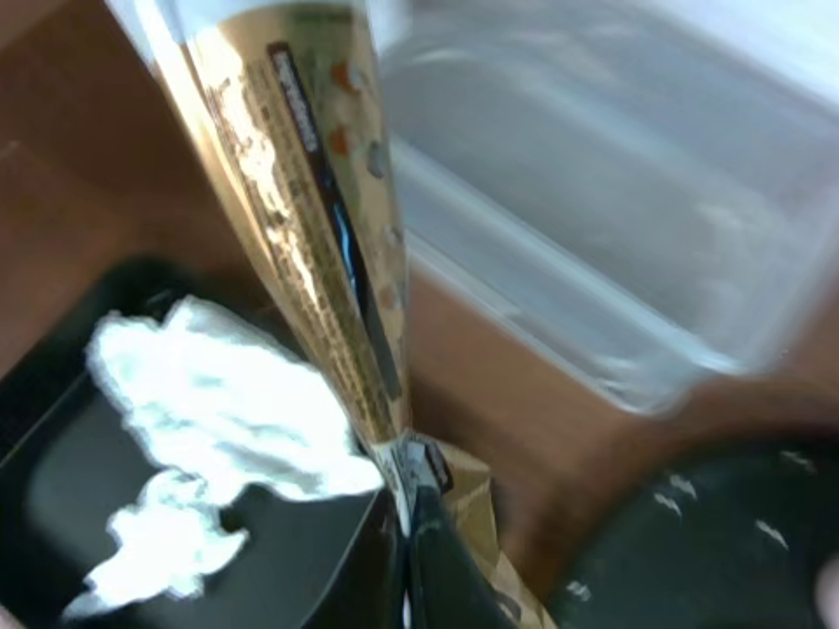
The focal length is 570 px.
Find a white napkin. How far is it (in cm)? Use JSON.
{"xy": [231, 409], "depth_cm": 33.2}
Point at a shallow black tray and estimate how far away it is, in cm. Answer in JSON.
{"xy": [21, 483], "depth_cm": 32.8}
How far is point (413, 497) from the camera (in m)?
0.086
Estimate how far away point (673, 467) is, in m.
0.335
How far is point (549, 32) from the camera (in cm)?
45.5
